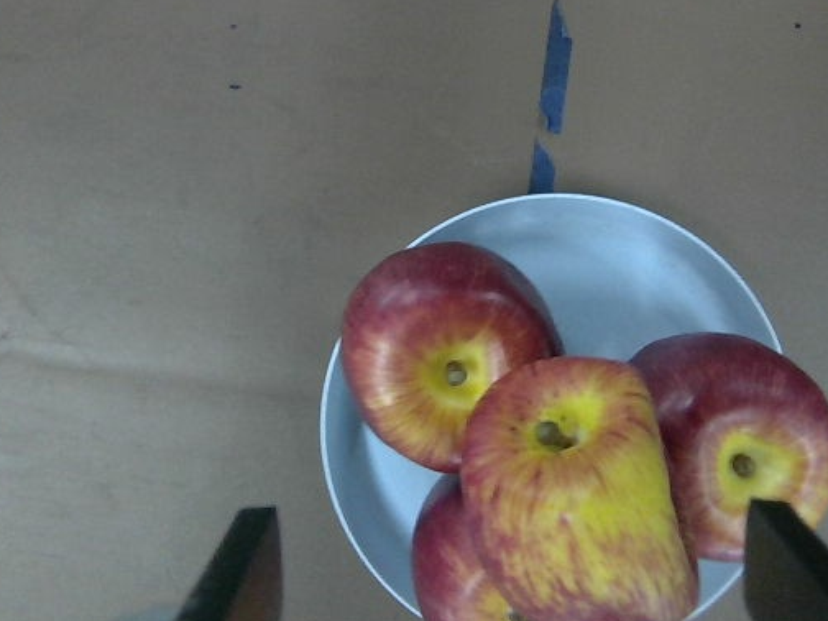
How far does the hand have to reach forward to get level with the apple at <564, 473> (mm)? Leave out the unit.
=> 27
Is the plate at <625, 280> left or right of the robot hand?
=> right
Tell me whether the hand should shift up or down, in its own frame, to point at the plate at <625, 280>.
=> up
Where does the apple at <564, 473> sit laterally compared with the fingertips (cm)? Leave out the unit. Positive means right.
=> 1.5
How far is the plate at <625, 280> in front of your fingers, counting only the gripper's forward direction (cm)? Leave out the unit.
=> 14.7
